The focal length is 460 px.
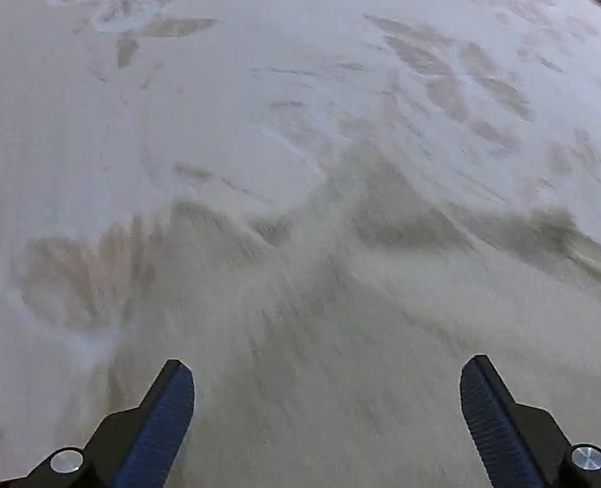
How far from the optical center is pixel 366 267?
0.681 ft

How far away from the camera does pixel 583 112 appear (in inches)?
13.64

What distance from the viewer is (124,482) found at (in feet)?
0.23

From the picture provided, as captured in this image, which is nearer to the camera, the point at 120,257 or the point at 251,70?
the point at 120,257

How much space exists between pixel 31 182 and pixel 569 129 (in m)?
0.37

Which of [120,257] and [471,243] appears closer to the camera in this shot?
[120,257]

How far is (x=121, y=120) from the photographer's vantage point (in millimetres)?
219

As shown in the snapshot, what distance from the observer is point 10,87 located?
21.3 cm

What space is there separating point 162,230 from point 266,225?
4.6 centimetres

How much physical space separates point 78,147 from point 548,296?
9.90 inches

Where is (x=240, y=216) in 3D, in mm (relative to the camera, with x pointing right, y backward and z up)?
(-27, -206, 12)

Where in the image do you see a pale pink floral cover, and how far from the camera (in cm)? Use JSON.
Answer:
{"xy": [252, 10], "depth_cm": 29.8}

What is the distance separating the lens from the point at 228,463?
151mm

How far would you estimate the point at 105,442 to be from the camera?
8.0 centimetres

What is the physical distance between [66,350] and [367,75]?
23.8 centimetres

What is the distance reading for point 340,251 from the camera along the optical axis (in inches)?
8.22

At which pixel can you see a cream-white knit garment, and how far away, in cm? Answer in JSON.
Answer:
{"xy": [402, 346], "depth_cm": 19.1}

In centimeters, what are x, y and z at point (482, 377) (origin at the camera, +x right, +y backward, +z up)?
(4.3, -10.2, -3.2)
